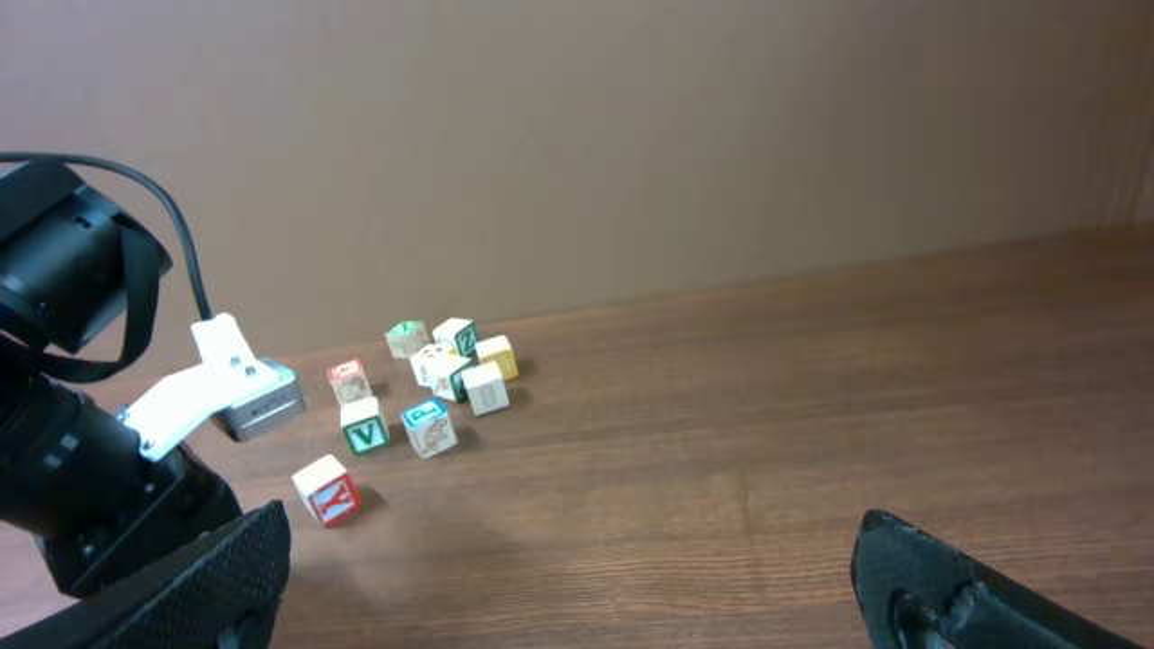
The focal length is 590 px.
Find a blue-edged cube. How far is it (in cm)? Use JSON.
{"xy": [363, 417], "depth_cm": 45.2}
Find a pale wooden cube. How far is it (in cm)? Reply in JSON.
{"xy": [426, 422], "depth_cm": 43.0}
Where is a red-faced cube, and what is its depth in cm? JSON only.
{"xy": [321, 480], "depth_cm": 38.3}
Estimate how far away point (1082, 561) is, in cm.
26.8
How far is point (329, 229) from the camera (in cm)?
61.6
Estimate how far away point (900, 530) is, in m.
0.083
